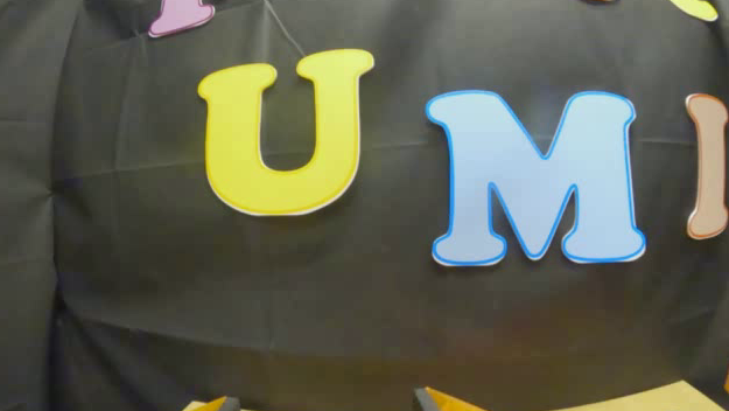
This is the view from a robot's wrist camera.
From this vantage point, how far off is the spot at (x=465, y=189)?

61.6 centimeters.

Please compute the straight-line distance between the spot at (x=18, y=287) and the spot at (x=465, y=189).

99.3 centimeters.

Say whether the spot at (x=553, y=376) is located less than 120 centimeters from the camera that shot this. (Y/N)

Y.

Camera-to-spot at (x=611, y=104) range?

55.3 centimeters.

How far does the spot at (x=18, y=287) lie from the point of view of this shot?

55.9 centimeters.

Would you say the spot at (x=237, y=228) sits under 50 centimeters away from the camera? (Y/N)

N.

